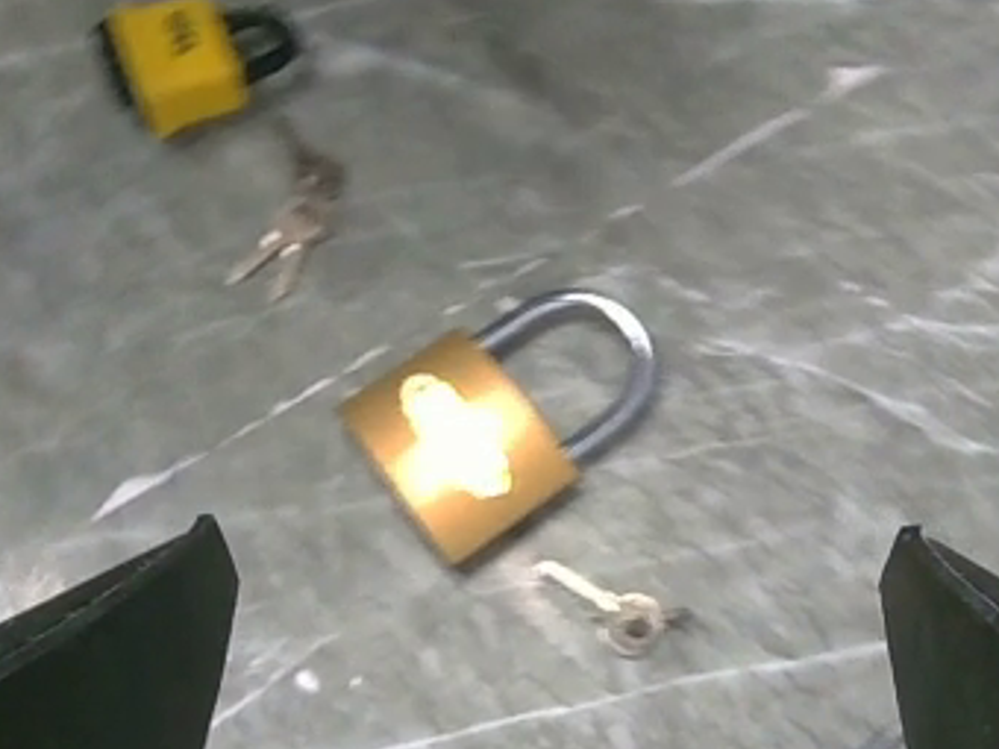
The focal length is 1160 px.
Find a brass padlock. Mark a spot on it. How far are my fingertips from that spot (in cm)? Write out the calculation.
Where the fingertips would meet: pixel (553, 563), depth ≈ 14.9 cm
Brass padlock: pixel (459, 442), depth ≈ 36.9 cm
Forward = object depth - fingertip depth = 36.9 - 14.9 = 22.0 cm
Right of the fingertips ≈ -3.8 cm
Down from the fingertips ≈ -1.1 cm
Distance = √(forward² + right² + down²) = √(22.0² + (-3.8)² + (-1.1)²) = 22.4 cm
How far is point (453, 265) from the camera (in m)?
0.411
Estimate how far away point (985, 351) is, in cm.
40.3
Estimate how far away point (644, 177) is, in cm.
42.6
